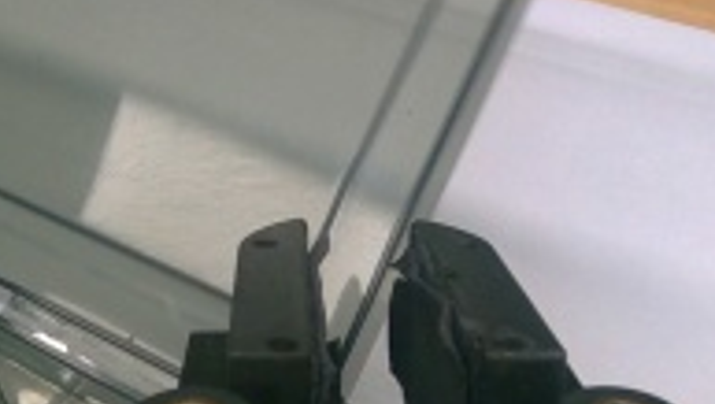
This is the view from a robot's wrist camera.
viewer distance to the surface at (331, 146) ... 19.5 centimetres
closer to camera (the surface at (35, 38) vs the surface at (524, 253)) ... The surface at (524, 253)
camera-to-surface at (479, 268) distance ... 9.4 centimetres
